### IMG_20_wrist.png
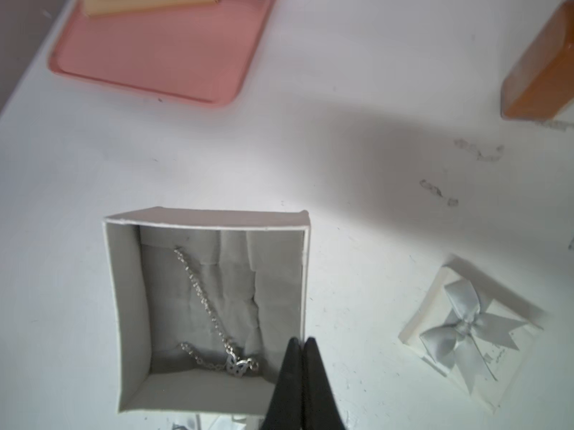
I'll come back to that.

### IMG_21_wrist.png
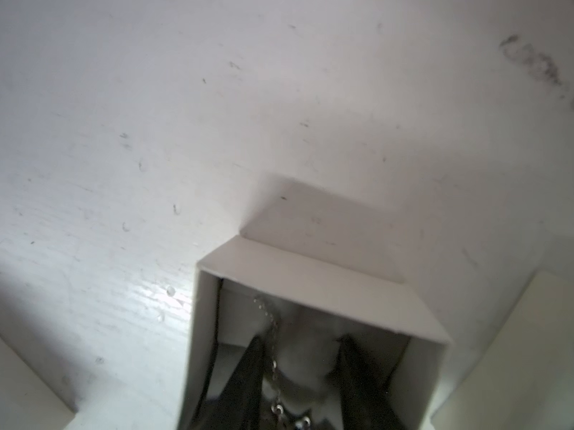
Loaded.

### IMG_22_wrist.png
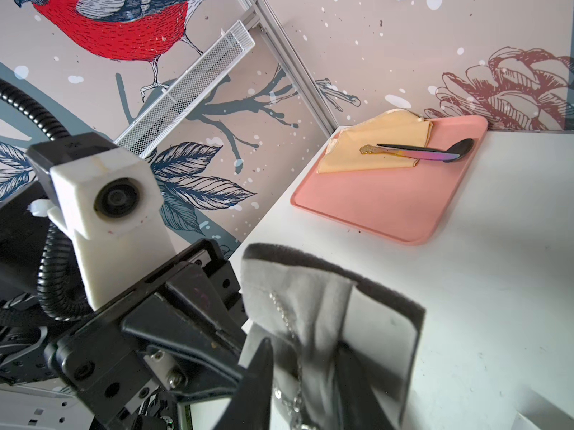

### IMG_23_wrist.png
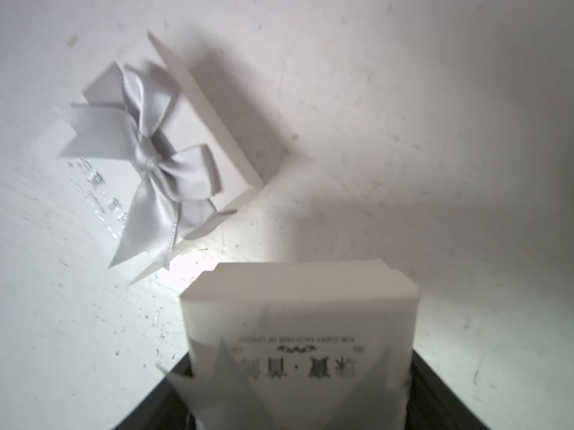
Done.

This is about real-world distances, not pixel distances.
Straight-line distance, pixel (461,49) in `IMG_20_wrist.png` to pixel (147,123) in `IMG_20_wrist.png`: 401 mm.
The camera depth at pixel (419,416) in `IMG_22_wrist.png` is 255 mm.
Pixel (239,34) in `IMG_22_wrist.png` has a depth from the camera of 548 mm.
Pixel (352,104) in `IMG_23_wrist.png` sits 128 mm from the camera.
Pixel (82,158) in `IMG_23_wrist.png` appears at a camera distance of 111 mm.
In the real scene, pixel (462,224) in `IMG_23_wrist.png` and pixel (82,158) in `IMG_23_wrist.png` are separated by 189 mm, point to point.
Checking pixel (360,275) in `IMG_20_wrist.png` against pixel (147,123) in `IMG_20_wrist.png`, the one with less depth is pixel (360,275) in `IMG_20_wrist.png`.
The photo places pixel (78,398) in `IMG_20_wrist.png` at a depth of 302 mm.
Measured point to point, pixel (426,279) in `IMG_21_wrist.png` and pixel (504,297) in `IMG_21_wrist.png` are 31 mm apart.
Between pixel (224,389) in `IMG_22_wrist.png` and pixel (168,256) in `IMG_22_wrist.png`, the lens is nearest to pixel (224,389) in `IMG_22_wrist.png`.
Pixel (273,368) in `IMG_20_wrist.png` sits 104 mm from the camera.
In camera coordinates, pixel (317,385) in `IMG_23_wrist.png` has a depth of 68 mm.
